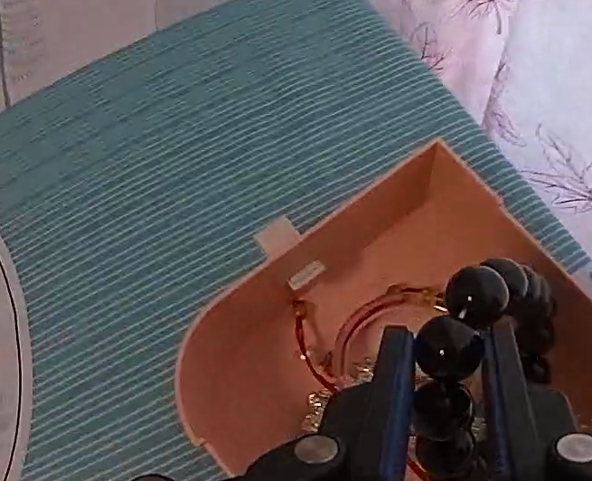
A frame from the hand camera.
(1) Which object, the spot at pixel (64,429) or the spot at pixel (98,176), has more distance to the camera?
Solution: The spot at pixel (98,176).
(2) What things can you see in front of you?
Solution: beaded bracelet, red cord jewellery, pink tray, striped cloth, leaf-print fabric, gripper jaws
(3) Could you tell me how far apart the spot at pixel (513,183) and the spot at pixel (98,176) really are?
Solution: 19.8 centimetres.
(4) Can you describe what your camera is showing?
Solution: My dark gripper jaws are at a string of shiny black beads over a pink tray holding red cord jewellery, on a teal striped cloth.
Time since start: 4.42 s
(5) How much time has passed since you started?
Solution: 4.42 s
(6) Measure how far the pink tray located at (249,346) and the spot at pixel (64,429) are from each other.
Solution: 9.2 centimetres.
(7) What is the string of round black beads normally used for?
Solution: It is normally worn as jewellery, such as a bracelet.
